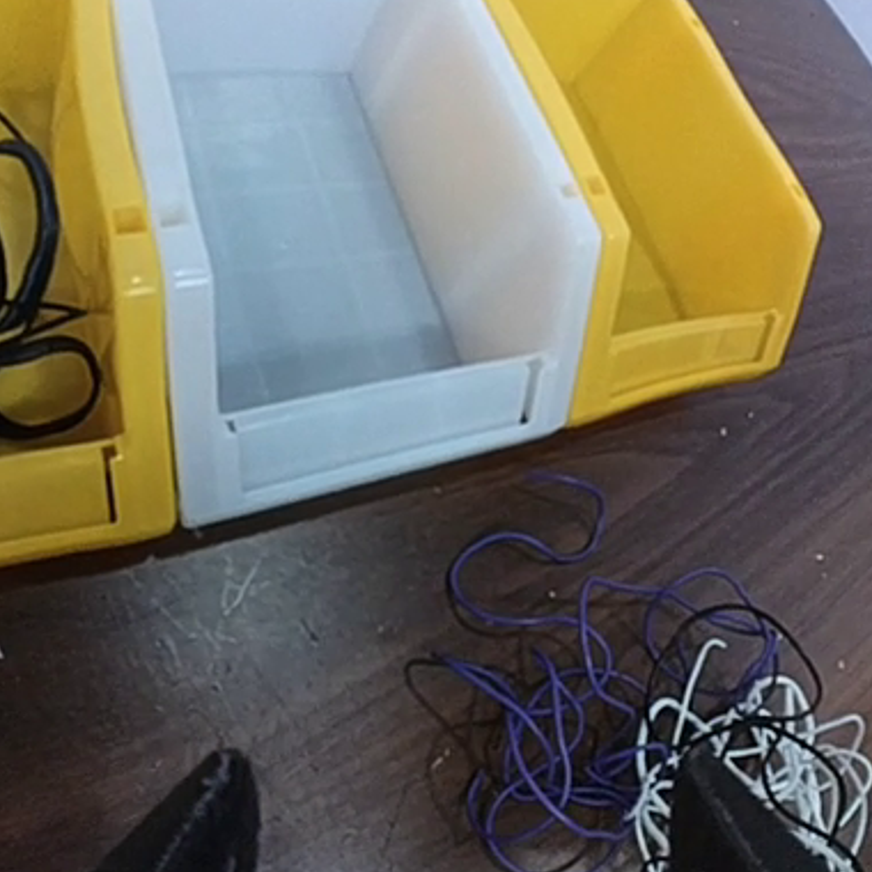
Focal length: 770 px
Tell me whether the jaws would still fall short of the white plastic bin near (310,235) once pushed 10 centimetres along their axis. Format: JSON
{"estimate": true}
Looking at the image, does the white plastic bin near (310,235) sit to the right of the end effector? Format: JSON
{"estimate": false}
